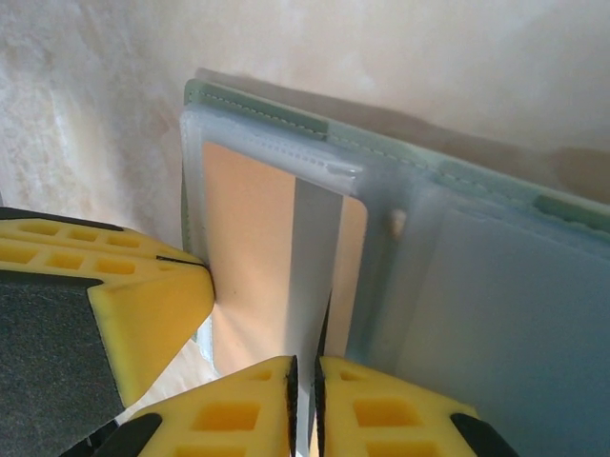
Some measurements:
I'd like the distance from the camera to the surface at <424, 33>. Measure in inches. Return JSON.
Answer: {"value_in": 2.7}
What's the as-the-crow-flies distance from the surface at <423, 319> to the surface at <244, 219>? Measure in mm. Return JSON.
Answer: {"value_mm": 55}
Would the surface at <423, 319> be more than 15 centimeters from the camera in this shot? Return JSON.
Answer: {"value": false}
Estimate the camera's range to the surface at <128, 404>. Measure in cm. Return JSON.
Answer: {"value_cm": 9.8}
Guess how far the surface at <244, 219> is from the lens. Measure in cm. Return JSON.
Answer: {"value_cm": 10.5}
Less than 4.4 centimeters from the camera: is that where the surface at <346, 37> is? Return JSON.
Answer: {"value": false}
